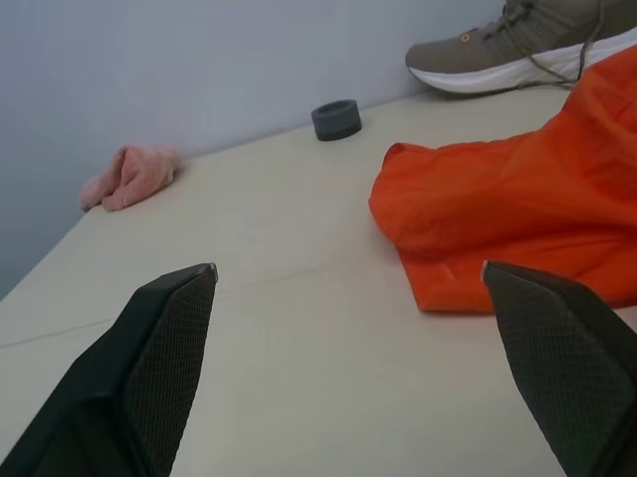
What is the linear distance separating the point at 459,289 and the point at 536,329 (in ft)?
0.44

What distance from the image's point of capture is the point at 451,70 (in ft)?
1.65

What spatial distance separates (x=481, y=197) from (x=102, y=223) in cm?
47.9

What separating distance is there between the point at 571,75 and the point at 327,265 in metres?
0.39

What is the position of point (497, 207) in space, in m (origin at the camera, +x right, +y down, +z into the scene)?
(0.094, -0.017, 0.206)

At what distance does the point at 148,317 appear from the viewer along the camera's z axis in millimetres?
69

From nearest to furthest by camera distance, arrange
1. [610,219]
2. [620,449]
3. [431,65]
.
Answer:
[620,449]
[610,219]
[431,65]

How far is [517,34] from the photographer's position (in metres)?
0.46

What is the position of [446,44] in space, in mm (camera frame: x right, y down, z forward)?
(163, -253, 502)

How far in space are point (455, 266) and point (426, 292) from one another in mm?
26

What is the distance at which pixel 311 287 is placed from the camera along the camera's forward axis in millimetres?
268

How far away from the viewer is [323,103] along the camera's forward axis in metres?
0.60

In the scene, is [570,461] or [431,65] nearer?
[570,461]

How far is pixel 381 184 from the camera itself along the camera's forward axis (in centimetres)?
29.8

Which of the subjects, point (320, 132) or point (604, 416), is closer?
point (604, 416)

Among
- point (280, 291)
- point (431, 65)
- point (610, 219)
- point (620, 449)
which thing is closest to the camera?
point (620, 449)

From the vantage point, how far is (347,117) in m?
0.51

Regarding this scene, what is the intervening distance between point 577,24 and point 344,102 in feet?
0.92

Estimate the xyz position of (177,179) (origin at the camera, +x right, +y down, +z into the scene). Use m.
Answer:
(-0.208, -0.089, 0.575)

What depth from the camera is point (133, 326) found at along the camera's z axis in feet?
0.22

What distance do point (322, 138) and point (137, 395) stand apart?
50.0 centimetres

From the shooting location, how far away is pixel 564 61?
1.473ft
